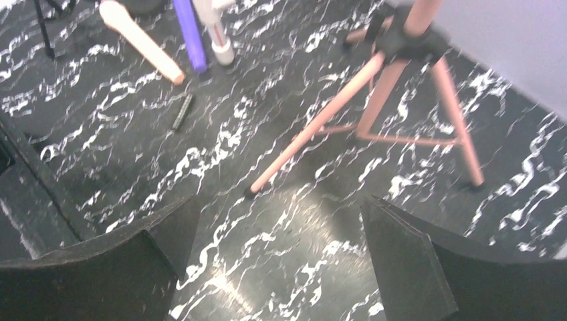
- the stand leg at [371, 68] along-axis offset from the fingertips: 16.3 centimetres.
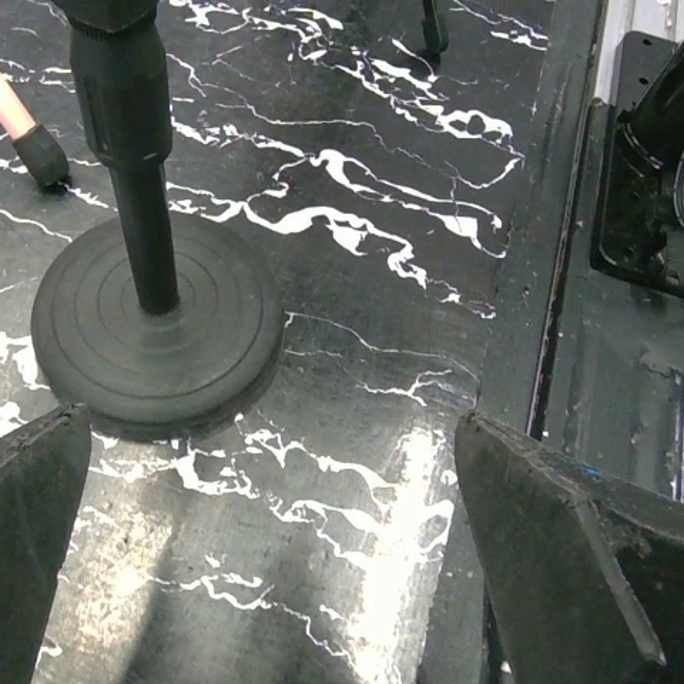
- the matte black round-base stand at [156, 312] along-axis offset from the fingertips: 9.3 centimetres.
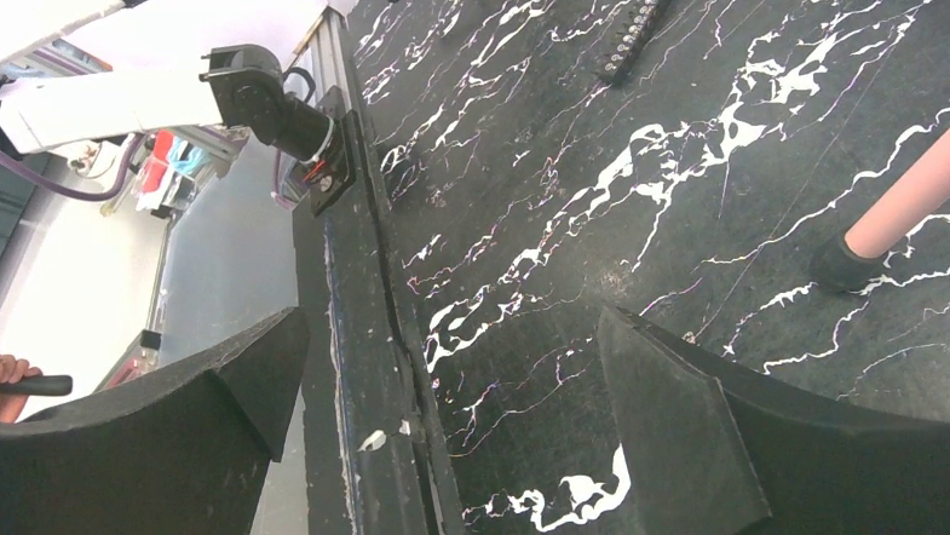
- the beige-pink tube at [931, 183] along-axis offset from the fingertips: 3.1 centimetres.
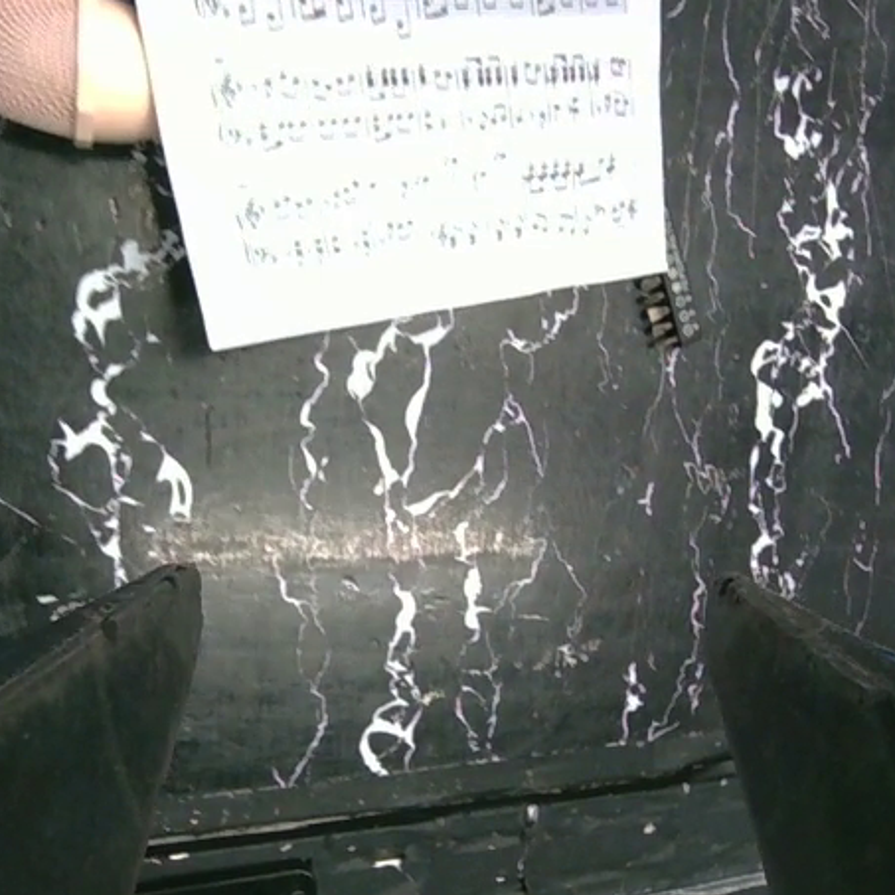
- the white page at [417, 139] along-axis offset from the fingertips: 22.3 centimetres.
